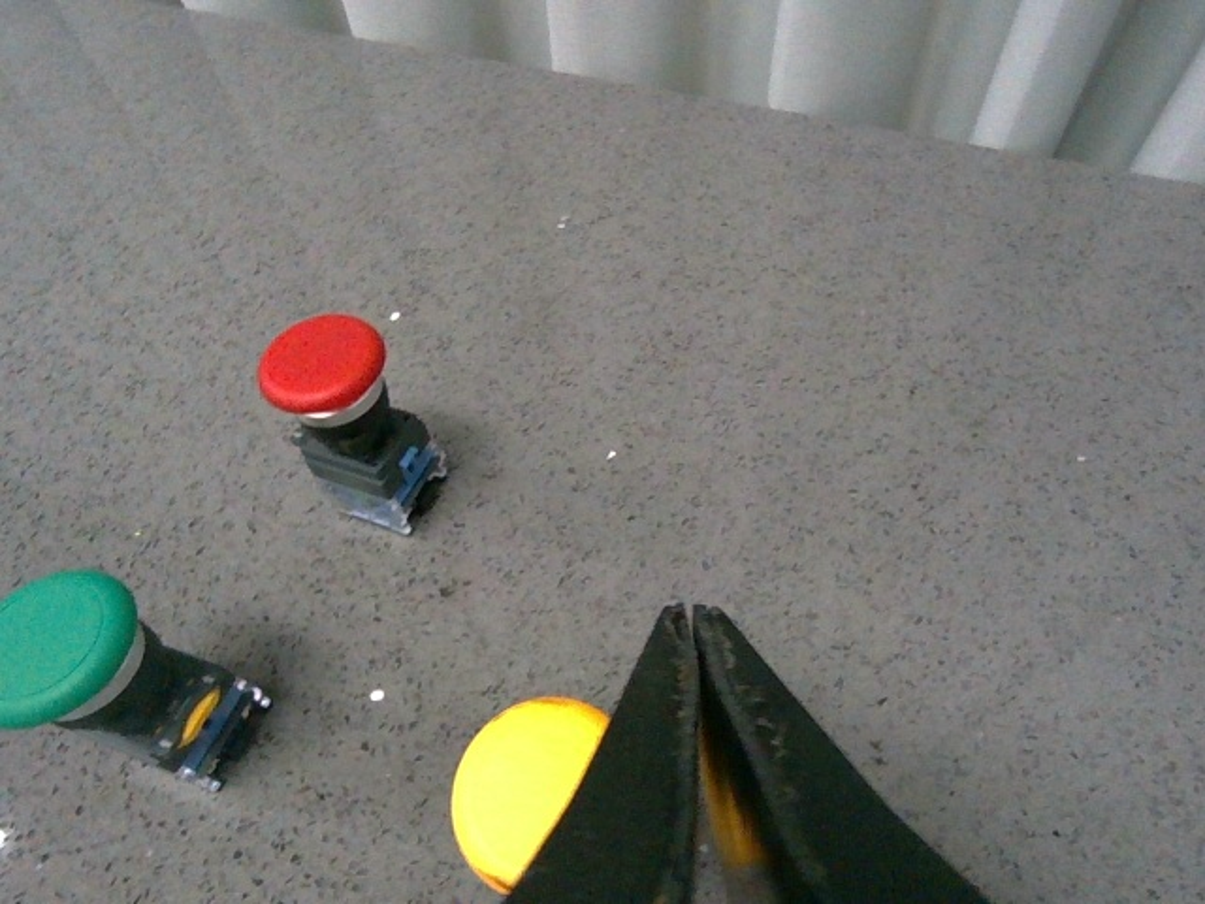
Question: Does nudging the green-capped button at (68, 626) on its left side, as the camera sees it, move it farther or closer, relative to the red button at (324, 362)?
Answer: closer

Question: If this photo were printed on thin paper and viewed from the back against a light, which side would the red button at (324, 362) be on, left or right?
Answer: right

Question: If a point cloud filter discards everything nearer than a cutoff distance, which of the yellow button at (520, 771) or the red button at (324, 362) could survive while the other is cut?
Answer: the red button

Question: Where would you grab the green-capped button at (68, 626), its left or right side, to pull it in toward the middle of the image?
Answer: right

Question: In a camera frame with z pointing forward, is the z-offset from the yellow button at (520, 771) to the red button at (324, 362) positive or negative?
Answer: positive

